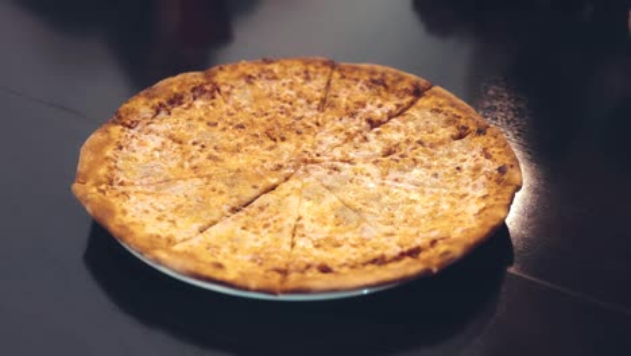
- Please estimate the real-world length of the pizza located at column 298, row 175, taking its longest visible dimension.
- 33.4 centimetres, roughly.
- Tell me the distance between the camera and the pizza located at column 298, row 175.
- The depth is 90.6 centimetres.
